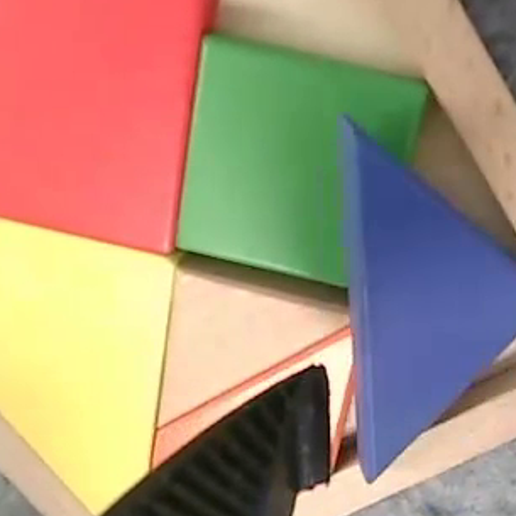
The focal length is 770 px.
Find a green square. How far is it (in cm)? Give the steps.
Pixel: (285, 148)
Edges: (270, 269), (320, 57)
Span in pixels = √((320 − 270)² + (269 − 57)²) = 218 px
True span ≈ 3.8 cm
Depth = focal length × true span / span in pixels = 770 × 3.8 / 218 = 13.4 cm
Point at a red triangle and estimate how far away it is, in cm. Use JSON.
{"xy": [58, 71], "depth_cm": 12.8}
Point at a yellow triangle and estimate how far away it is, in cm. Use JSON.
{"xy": [24, 344], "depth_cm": 15.2}
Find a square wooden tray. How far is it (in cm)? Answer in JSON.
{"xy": [513, 192], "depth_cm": 12.8}
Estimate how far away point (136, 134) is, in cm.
13.0
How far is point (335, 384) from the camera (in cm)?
14.6
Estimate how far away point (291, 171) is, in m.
0.13
